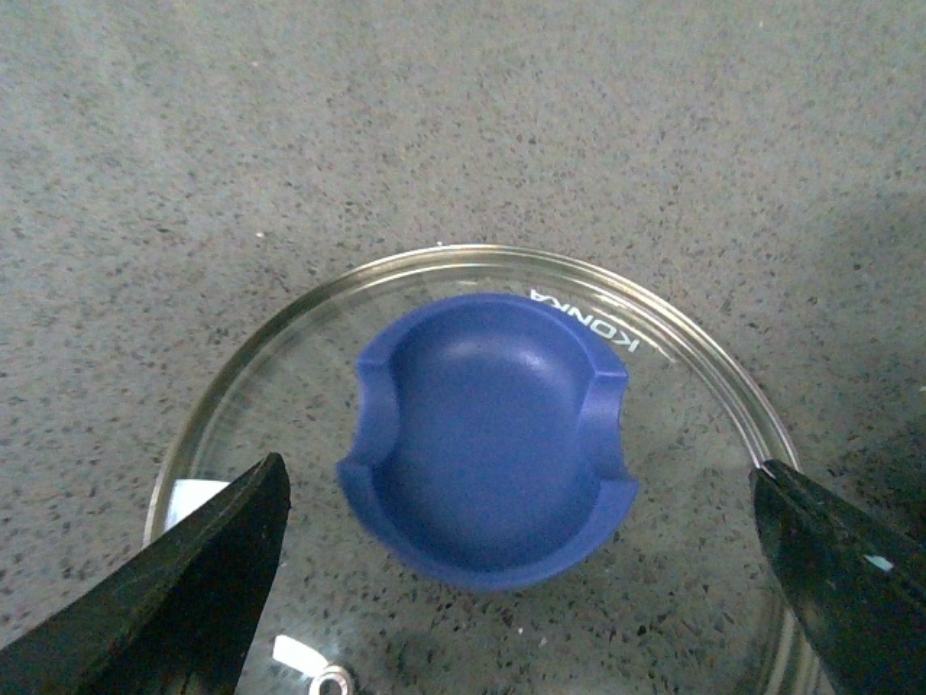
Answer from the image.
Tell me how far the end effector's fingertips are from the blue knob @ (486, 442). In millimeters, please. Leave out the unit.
13
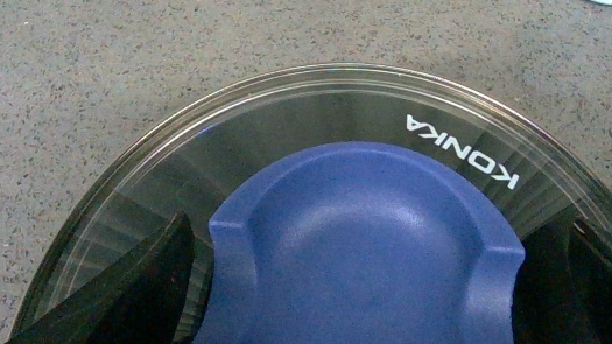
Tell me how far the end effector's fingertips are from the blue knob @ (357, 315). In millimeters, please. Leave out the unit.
23
